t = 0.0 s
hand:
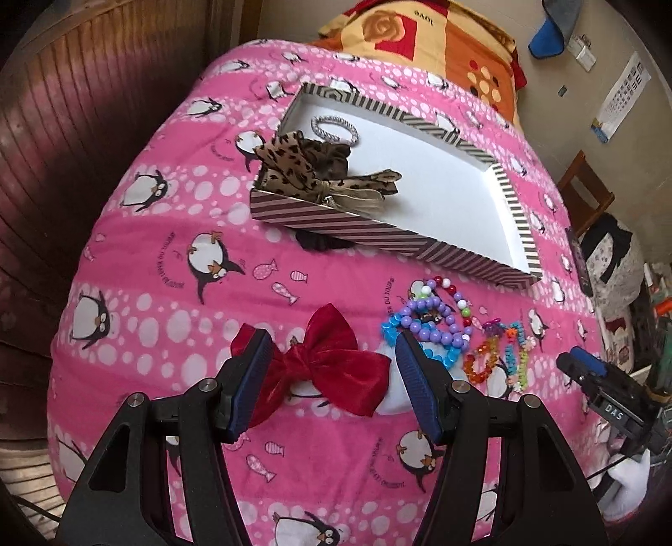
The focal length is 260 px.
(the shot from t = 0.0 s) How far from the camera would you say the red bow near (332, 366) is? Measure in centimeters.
16.1 cm

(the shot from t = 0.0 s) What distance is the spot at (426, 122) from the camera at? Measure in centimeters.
31.2 cm

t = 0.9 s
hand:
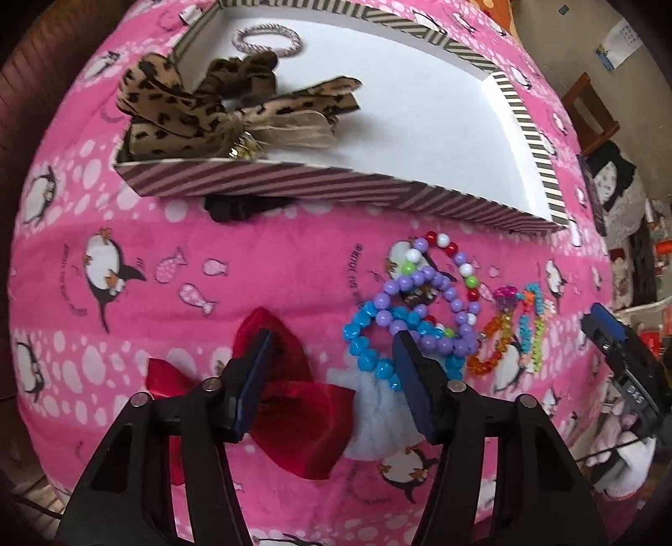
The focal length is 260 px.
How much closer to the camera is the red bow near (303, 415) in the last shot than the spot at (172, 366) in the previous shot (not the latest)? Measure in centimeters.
4.9 cm

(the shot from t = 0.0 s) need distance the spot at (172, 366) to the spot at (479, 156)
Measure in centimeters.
47.7 cm

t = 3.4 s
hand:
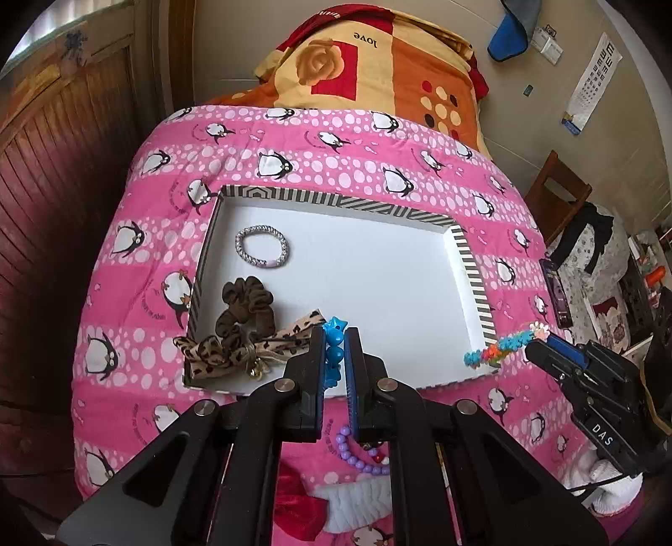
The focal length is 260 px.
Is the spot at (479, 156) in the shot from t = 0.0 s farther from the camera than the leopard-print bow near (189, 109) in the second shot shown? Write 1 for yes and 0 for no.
1

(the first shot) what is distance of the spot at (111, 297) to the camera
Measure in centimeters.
15.1 cm

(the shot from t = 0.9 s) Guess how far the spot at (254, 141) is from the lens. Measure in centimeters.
12.5 cm

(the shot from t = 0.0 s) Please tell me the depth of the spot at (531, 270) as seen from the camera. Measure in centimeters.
25.6 cm

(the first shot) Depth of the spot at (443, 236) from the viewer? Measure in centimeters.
26.5 cm

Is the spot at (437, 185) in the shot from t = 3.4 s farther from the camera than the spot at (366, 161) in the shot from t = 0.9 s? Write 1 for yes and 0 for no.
1

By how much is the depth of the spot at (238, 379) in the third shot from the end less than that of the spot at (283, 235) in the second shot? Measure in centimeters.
5.9 cm

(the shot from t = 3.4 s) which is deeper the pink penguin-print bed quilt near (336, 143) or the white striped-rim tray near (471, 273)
the pink penguin-print bed quilt

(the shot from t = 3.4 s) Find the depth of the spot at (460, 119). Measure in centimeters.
47.8 cm

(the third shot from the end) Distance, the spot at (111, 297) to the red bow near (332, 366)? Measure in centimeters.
18.2 cm

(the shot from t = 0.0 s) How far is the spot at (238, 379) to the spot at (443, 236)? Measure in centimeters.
25.4 cm

